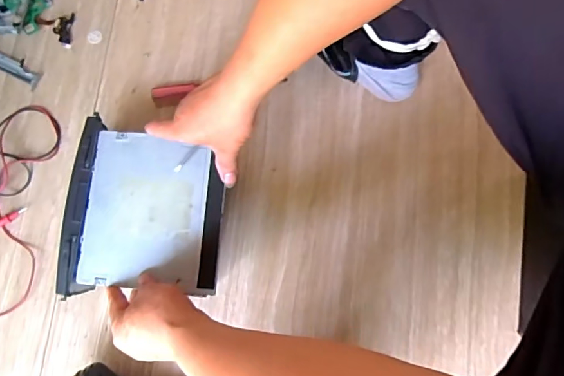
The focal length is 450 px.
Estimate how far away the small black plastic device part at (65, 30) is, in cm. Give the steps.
Edges: (72, 12), (67, 48)
Real size ~ 5.5 cm
Size in the image = sqrt((72 - 67)**2 + (48 - 12)**2) = 36 px
Depth = focal length * real size / size in the image = 450 * 5.5 / 36 = 68.8 cm
